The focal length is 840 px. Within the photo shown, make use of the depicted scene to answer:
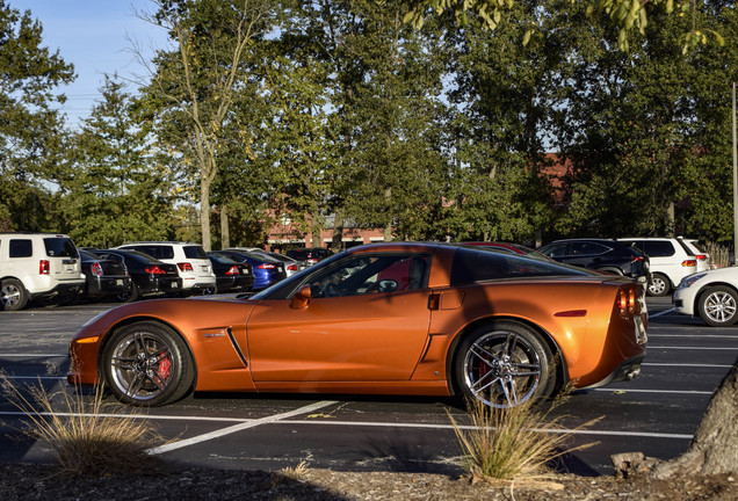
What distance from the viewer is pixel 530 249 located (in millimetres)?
17078

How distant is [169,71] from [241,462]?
1577 inches

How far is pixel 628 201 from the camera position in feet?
154

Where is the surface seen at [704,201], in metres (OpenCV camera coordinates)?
(17.10, -2.51, 42.91)

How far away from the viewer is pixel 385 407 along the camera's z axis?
23.7 feet

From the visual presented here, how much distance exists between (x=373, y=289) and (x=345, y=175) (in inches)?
1661

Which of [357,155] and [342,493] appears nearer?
[342,493]

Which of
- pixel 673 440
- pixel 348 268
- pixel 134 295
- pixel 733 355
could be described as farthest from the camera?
pixel 134 295

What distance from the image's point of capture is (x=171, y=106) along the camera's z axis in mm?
44719

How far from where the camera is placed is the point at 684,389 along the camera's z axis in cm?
781

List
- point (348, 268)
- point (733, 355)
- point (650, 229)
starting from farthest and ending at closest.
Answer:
point (650, 229)
point (733, 355)
point (348, 268)

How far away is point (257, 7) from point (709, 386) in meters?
39.8

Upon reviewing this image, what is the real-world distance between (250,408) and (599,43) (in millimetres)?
45046

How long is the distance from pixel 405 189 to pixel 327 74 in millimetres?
10319

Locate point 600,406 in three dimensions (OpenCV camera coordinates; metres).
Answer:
(1.95, 1.31, 7.10)

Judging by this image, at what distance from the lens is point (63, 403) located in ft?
24.8

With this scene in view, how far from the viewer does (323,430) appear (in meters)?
6.31

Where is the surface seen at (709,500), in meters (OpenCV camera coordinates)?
(1.52, 1.11, 3.76)

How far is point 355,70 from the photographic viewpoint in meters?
50.8

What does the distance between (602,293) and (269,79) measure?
44.9 m

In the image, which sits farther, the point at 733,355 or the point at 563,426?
the point at 733,355

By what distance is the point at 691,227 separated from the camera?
1789 inches

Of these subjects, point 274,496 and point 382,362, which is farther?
point 382,362
